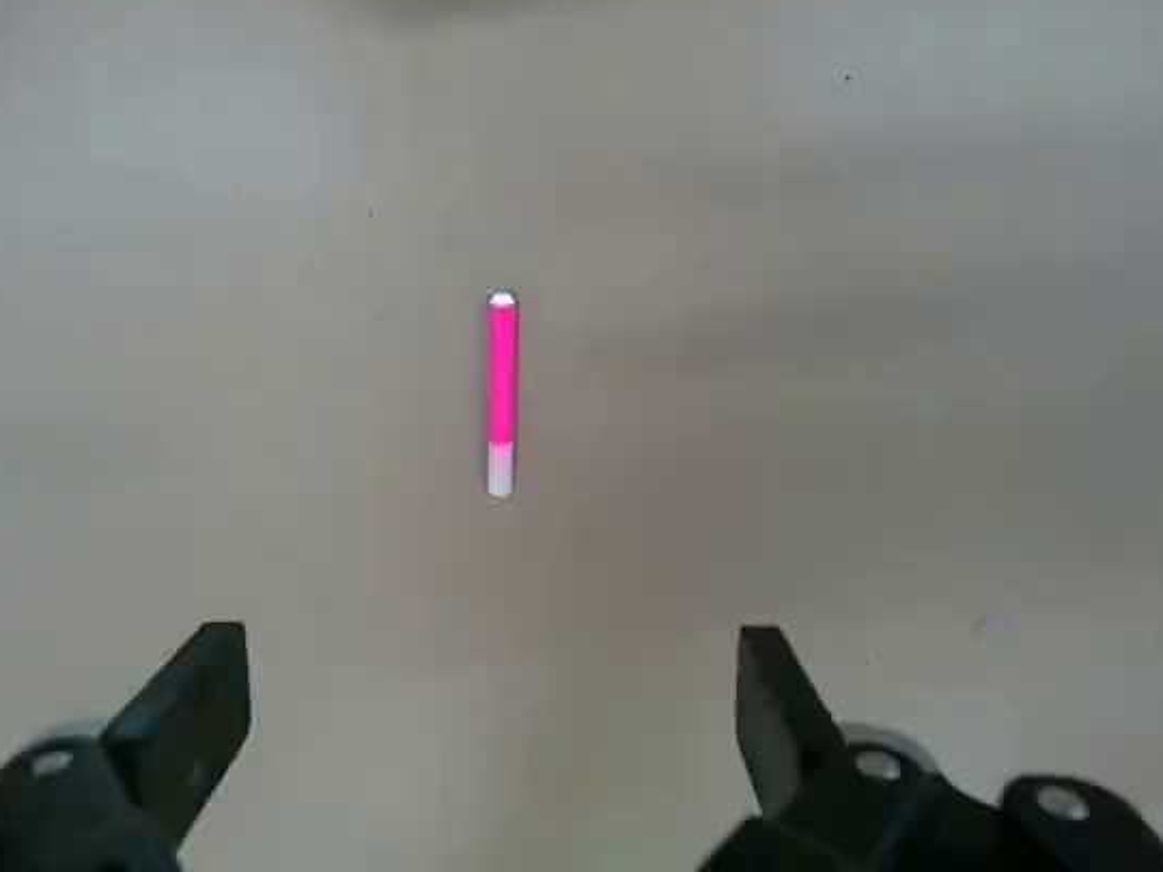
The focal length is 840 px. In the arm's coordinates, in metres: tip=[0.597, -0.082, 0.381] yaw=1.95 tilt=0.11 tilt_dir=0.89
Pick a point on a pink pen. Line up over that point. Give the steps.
Pink pen: at (502, 395)
Spot straight below the gripper: (505, 314)
Offset right in the image: about -0.003 m
Offset up in the image: about -0.053 m
Image right, in the arm's axes = (cos(yaw), sin(yaw)) = (cos(1.95), sin(1.95)) = (-0.370, 0.929)
Image up, in the arm's axes = (-sin(yaw), cos(yaw)) = (-0.929, -0.370)
Move = offset right * image right + offset up * image up = -0.003 * (-0.370, 0.929) + (-0.053) * (-0.929, -0.370) = (0.050, 0.017) m
New position = tip + move = (0.597, -0.082) + (0.050, 0.017) = (0.647, -0.065) m
Distance to move = sqrt(0.050^2 + 0.017^2) = 0.053 m
Lined up to begin with (within 0.02 m)? 0.053 >= 0.02, so no
